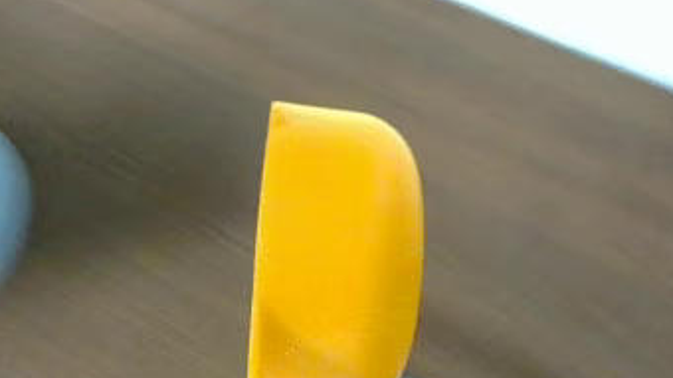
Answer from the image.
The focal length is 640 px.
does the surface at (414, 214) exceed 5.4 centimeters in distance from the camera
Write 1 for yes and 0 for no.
1
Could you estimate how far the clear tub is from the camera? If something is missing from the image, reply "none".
none
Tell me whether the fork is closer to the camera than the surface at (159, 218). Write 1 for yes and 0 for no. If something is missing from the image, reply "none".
none
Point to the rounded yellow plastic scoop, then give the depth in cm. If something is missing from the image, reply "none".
(333, 260), 10.4 centimeters
